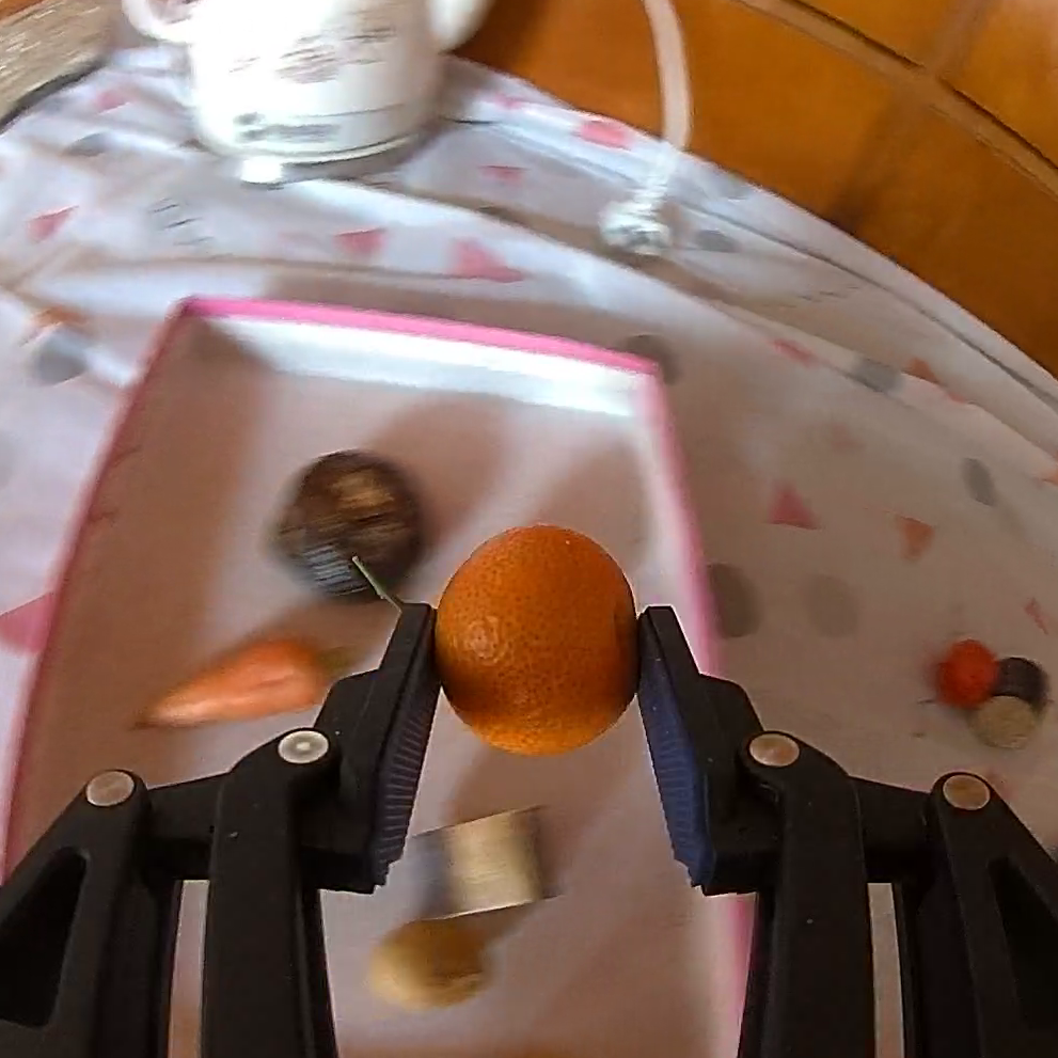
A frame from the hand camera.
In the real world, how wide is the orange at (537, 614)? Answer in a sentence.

A gripper closing on the orange at (537, 614) needs an opening of about 3.3 centimeters.

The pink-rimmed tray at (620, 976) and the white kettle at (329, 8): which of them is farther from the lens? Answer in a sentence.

Between the pink-rimmed tray at (620, 976) and the white kettle at (329, 8), the object deeper in the scene is the white kettle.

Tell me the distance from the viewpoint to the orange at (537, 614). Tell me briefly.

The depth of the orange at (537, 614) is 9.9 centimeters.

